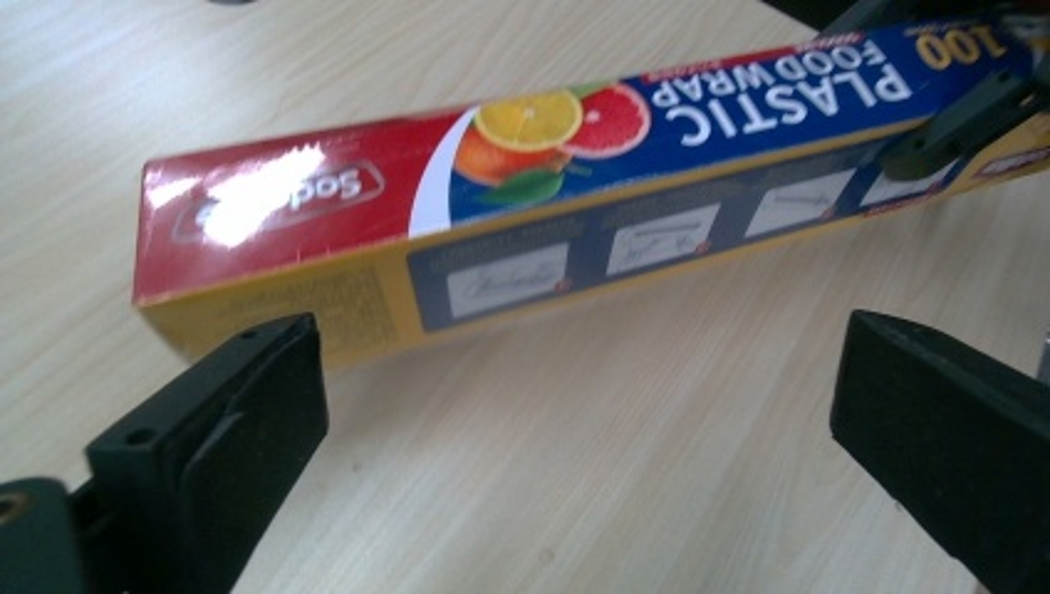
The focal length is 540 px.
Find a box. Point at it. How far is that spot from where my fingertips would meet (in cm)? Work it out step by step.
Where the fingertips would meet: pixel (571, 332), depth ≈ 11.4 cm
Box: pixel (417, 226), depth ≈ 14.3 cm
Forward = object depth - fingertip depth = 14.3 - 11.4 = 2.9 cm
Right of the fingertips ≈ -3.8 cm
Down from the fingertips ≈ -2.6 cm
Distance = √(forward² + right² + down²) = √(2.9² + (-3.8)² + (-2.6)²) = 5.4 cm
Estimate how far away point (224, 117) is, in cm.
29.3
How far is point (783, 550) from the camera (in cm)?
22.1
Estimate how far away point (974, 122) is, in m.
0.165
